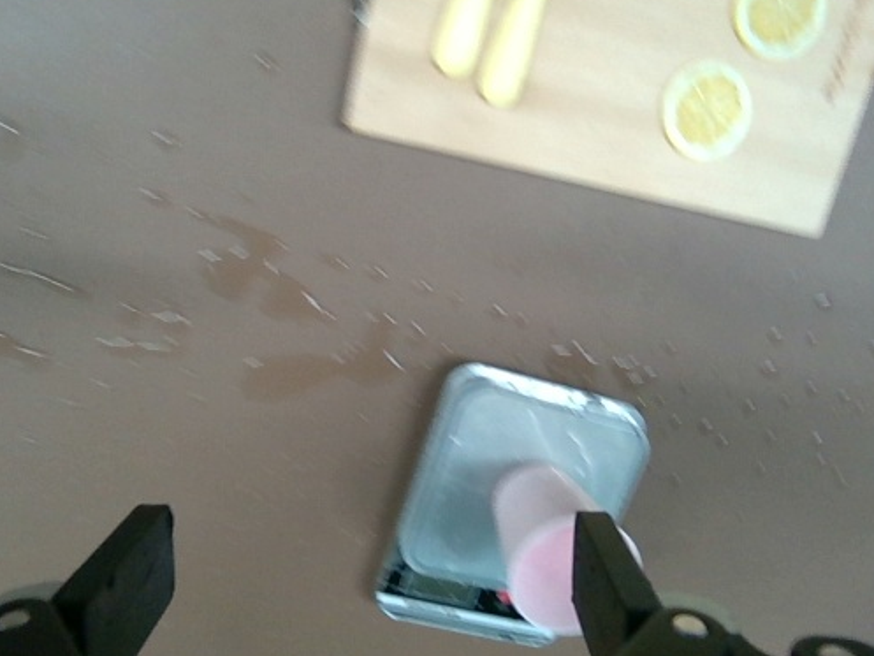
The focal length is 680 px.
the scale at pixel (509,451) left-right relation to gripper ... Right.
